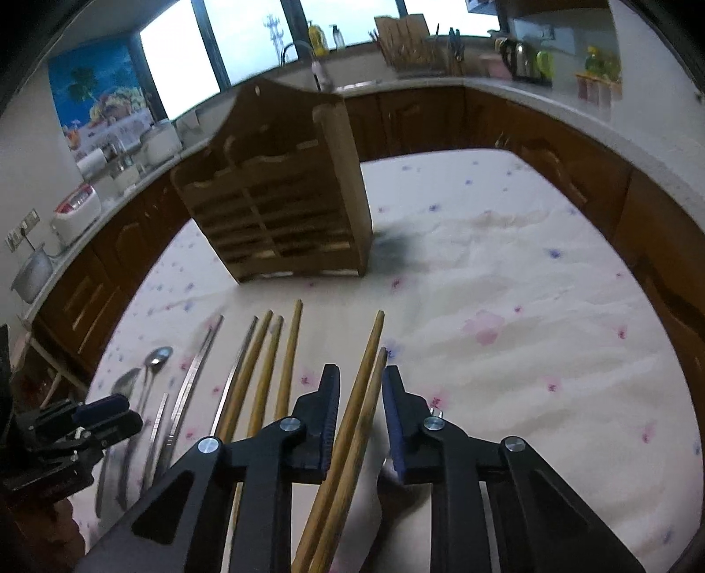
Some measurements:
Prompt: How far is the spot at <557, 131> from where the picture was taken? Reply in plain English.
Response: From the lens, the spot at <557, 131> is about 28.4 cm away.

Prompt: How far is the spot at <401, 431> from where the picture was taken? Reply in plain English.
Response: From the lens, the spot at <401, 431> is about 7.6 cm away.

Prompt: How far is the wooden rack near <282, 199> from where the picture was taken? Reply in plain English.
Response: From the lens, the wooden rack near <282, 199> is about 17.1 cm away.

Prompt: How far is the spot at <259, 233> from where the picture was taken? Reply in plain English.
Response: From the lens, the spot at <259, 233> is about 19.8 cm away.

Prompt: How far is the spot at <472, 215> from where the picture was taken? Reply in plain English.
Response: From the lens, the spot at <472, 215> is about 23.1 cm away.

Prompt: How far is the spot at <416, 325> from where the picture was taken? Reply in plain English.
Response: From the lens, the spot at <416, 325> is about 16.8 cm away.

